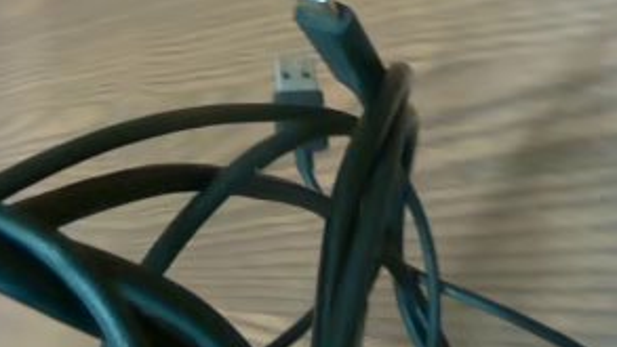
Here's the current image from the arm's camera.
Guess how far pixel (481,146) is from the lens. 26 centimetres.
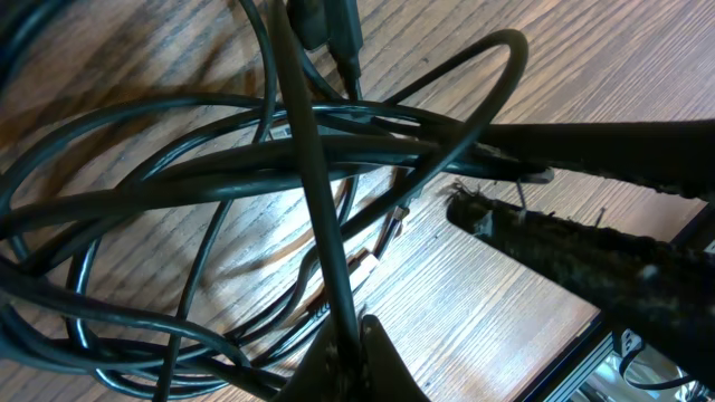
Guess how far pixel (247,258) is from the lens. 15 centimetres.
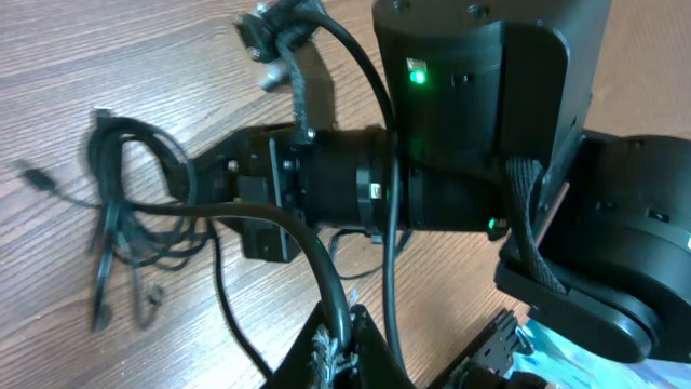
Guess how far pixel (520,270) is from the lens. 14 centimetres.
